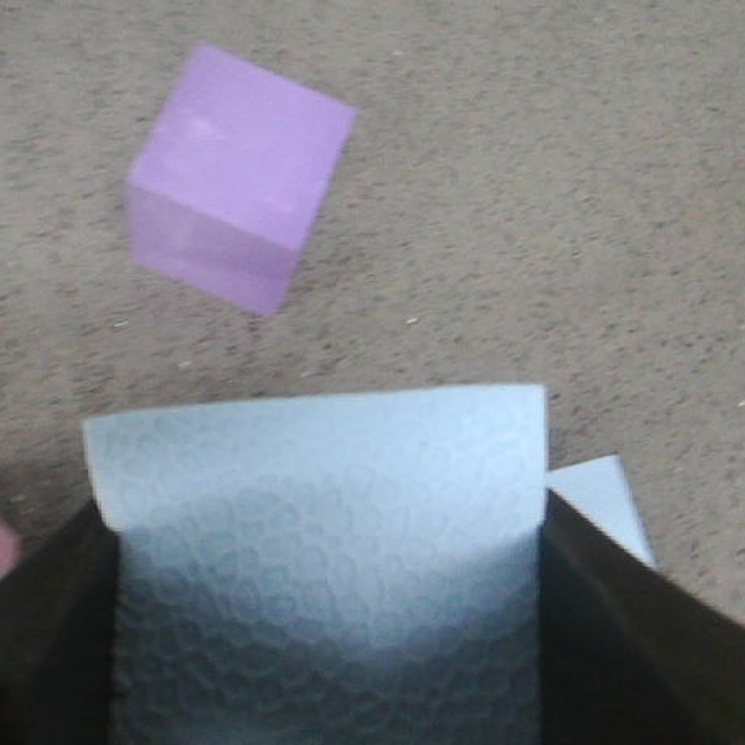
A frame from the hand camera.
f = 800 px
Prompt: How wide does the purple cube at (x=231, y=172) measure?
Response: 0.058 m

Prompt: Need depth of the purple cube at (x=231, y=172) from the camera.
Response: 0.260 m

